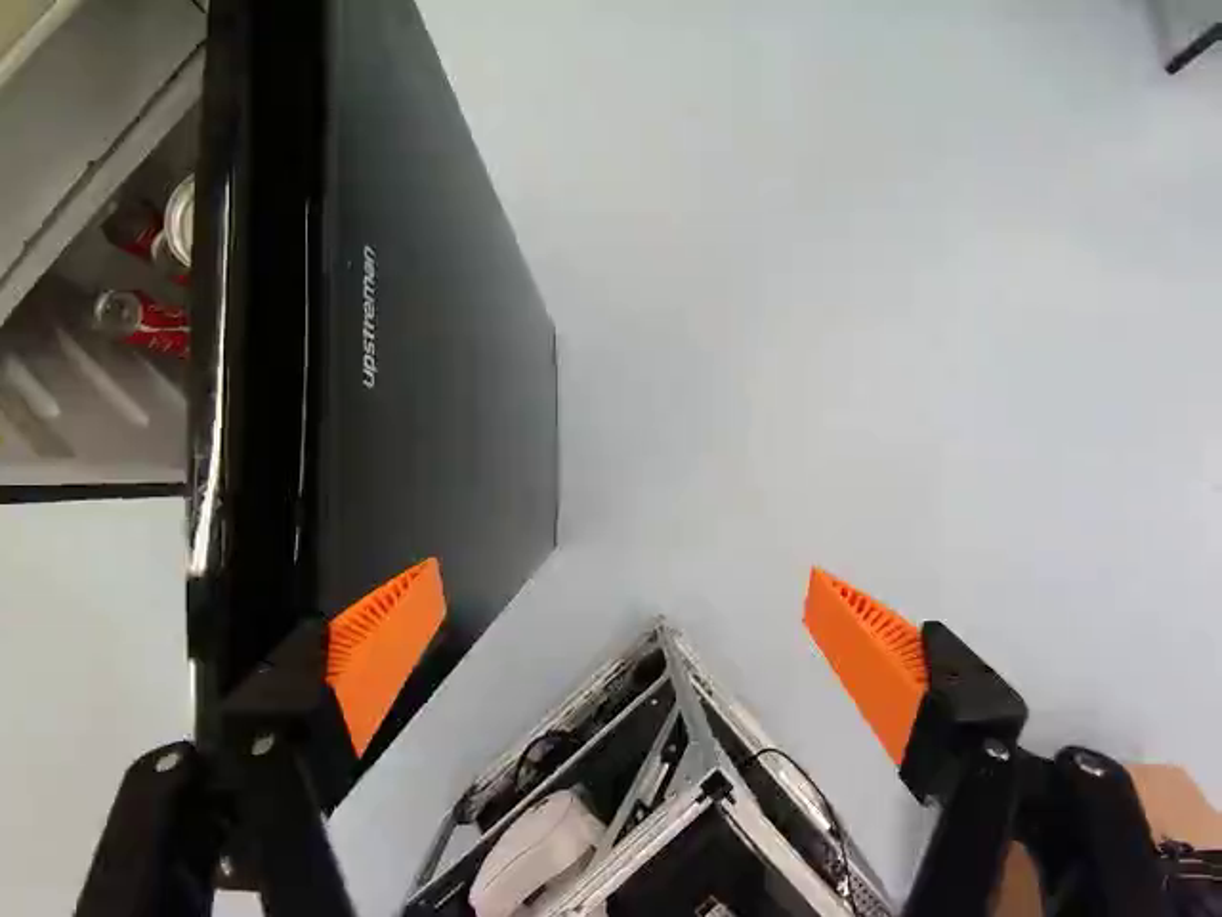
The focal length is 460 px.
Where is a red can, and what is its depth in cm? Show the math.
Position in the image: (128, 316)
Edges: (136, 345), (151, 298)
Size in pixels = sqrt((151 - 136)^2 + (345 - 298)^2) = 49 px
Physical size ≈ 5.1 cm
Distance = focal length * physical size / size in pixels = 460 * 5.1 / 49 = 47.9 cm
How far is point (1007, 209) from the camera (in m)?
1.005
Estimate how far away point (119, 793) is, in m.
0.089
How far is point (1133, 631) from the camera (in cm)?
99.0
